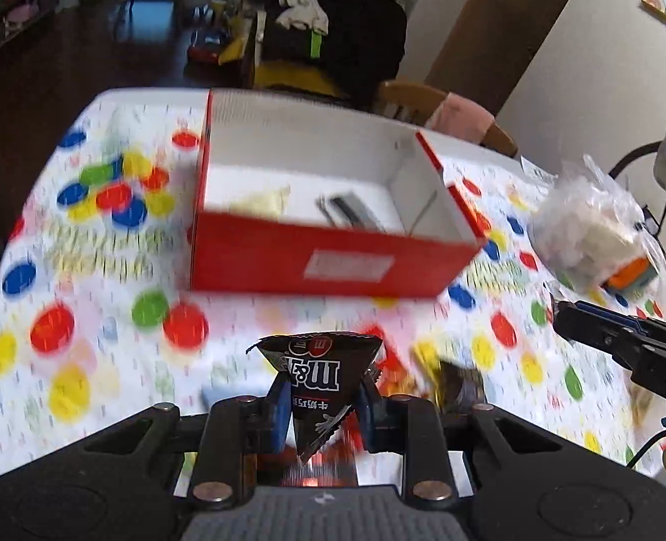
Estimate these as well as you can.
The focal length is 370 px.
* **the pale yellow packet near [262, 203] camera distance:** 15.3 inches
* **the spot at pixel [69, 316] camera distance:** 10.9 inches
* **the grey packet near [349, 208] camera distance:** 18.2 inches
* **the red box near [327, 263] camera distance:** 13.3 inches
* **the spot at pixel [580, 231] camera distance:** 21.1 inches
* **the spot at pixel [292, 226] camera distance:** 11.4 inches
